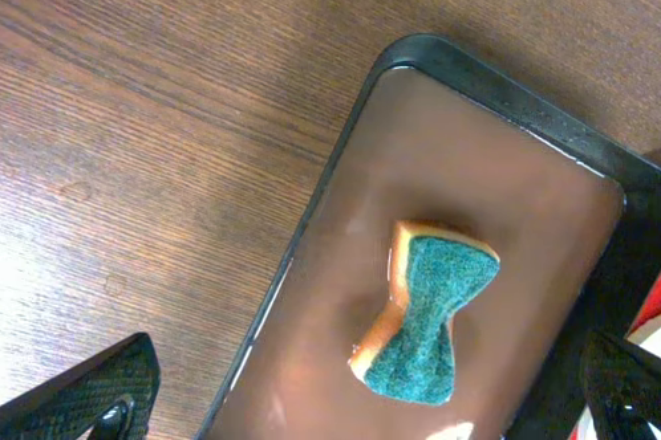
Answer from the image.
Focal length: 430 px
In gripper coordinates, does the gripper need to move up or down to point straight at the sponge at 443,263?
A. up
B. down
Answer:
B. down
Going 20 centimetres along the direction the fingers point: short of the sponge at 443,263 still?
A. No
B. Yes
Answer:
A. No
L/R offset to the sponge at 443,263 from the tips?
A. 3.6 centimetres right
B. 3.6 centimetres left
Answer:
A. 3.6 centimetres right
